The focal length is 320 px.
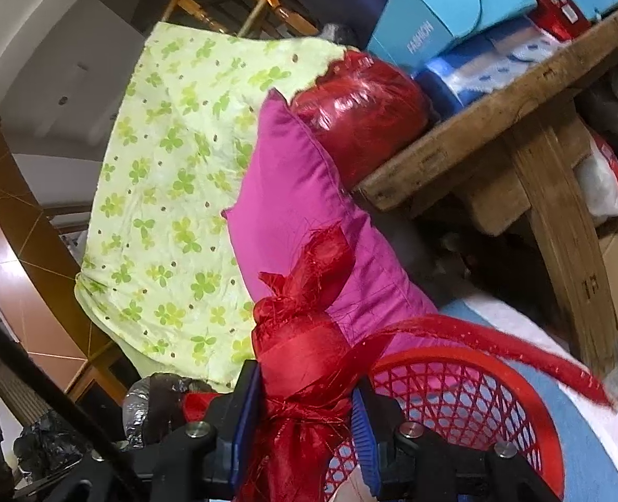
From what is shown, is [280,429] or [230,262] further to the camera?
[230,262]

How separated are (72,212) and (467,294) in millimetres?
4143

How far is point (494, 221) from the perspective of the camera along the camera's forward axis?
36.2 centimetres

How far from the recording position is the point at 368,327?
31.5cm

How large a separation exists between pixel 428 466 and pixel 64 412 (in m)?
0.080

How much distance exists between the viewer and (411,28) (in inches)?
14.10

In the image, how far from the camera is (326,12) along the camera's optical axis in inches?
20.92

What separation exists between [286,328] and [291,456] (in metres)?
0.046

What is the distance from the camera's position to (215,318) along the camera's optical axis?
1123mm

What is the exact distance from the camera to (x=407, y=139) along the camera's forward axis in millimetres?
379

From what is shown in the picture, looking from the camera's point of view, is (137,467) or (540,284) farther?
(540,284)

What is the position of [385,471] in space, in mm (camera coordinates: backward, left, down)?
(-61, -19, 52)

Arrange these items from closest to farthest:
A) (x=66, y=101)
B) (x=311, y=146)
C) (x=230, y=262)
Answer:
1. (x=311, y=146)
2. (x=230, y=262)
3. (x=66, y=101)

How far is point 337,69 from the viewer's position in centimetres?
38.4

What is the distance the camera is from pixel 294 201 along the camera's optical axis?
30.4 cm

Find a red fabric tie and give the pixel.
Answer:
(303,365)

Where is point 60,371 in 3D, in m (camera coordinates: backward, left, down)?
(-1.061, 1.142, 0.520)

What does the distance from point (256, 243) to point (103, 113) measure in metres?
3.325
